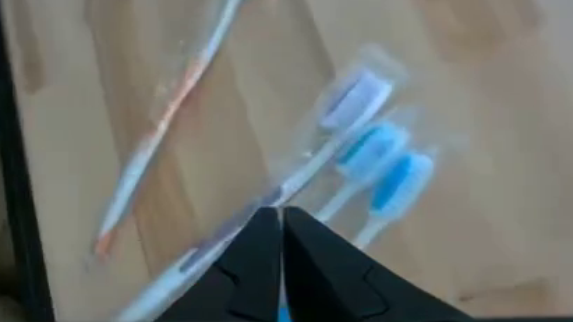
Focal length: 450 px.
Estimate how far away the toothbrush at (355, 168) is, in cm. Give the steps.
True span ≈ 1.7 cm
Endpoints: (342, 155), (371, 183)
Span in pixels = √((371 − 342)² + (183 − 155)²) = 40 px
Depth = focal length × true span ÷ span in pixels = 450 × 1.7 ÷ 40 = 19.1 cm
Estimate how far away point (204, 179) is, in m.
0.223
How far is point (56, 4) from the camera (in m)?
0.284
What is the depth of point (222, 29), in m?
0.235
